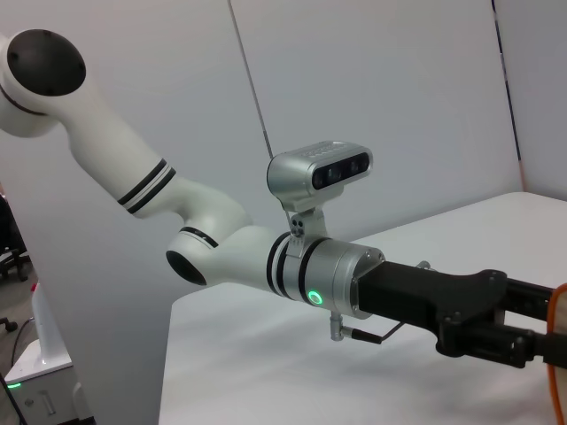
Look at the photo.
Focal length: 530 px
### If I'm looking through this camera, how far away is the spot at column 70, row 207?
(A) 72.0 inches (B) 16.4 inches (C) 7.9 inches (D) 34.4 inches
D

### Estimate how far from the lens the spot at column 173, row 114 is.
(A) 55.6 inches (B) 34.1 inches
B

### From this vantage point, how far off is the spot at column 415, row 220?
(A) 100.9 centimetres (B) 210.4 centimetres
A

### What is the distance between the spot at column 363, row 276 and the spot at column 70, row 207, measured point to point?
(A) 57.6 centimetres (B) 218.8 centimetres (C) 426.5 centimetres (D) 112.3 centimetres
A

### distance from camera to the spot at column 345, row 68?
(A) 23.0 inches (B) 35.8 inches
B

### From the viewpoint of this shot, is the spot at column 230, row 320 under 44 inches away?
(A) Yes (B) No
A

